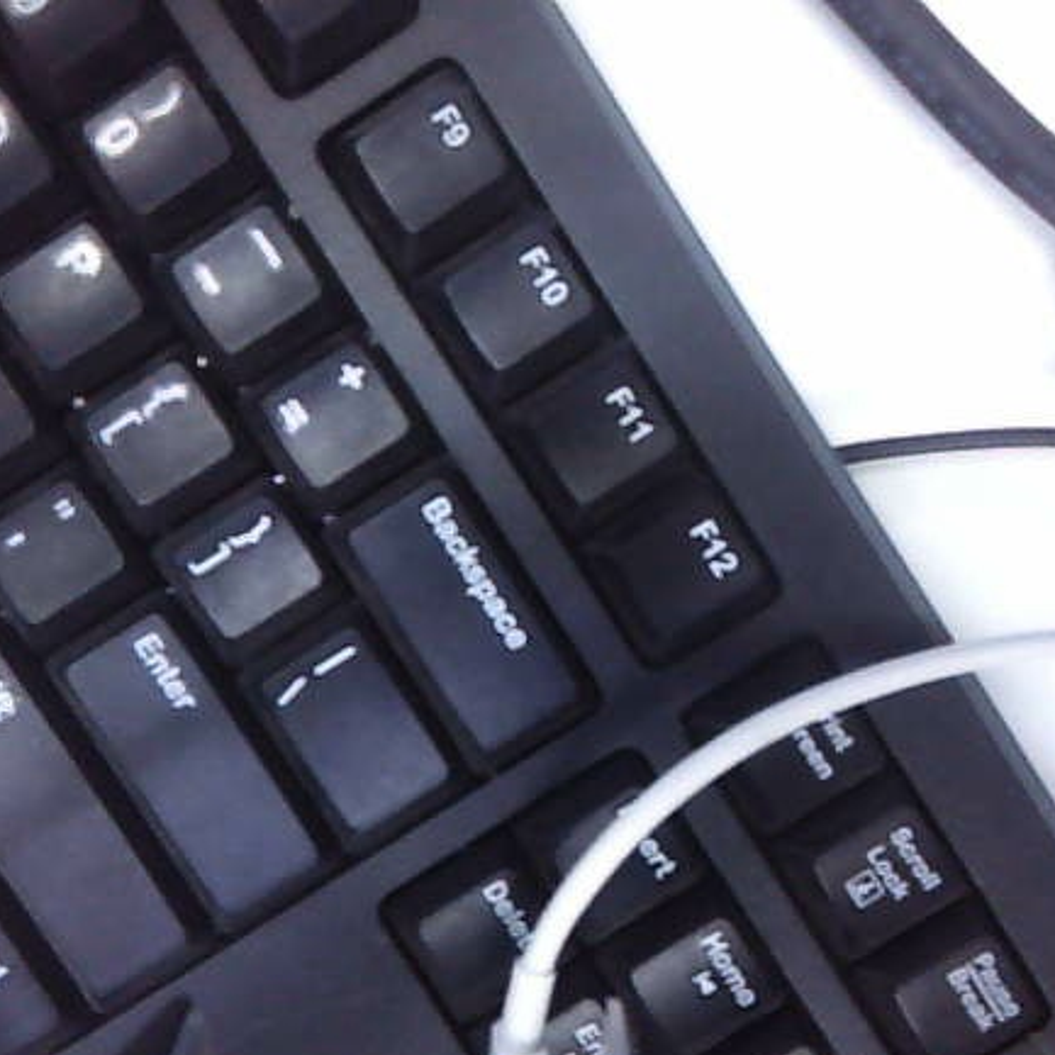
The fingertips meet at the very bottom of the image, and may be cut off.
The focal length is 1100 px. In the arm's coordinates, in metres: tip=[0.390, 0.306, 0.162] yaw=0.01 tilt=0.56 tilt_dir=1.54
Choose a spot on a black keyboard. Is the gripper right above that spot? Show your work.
Black keyboard: pixel (271, 481)
Where the gripper would land: (436, 879)
Error right in the image ≈ -0.022 m
Error up in the image ≈ 0.049 m
Image right, in the arm's axes = (cos(yaw), sin(yaw)) = (cos(0.01), sin(0.01)) = (1.000, 0.010)
Image up, in the arm's axes = (-sin(yaw), cos(yaw)) = (-0.010, 1.000)
Move = error right × image right + error up × image up = -0.022 × (1.000, 0.010) + 0.049 × (-0.010, 1.000) = (-0.022, 0.049) m
Target = tip + move = (0.390, 0.306) + (-0.022, 0.049) = (0.368, 0.355) m
Length of the move = √((-0.022)² + 0.049²) = 0.054 m
Lined up (within 0.02 m)? 0.054 ≥ 0.02, so no
